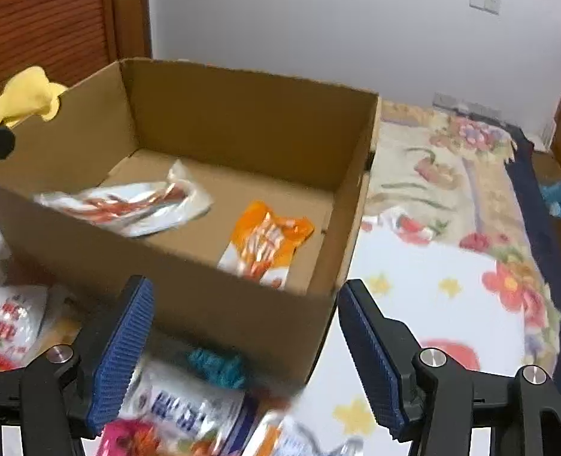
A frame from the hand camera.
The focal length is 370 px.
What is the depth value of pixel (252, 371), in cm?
25.3 cm
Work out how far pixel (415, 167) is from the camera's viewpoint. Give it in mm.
987 mm
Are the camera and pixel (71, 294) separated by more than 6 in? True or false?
true
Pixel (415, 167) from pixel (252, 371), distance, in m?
0.879 m
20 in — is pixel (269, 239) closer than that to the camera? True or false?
true
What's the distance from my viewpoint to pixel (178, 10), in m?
1.918 m
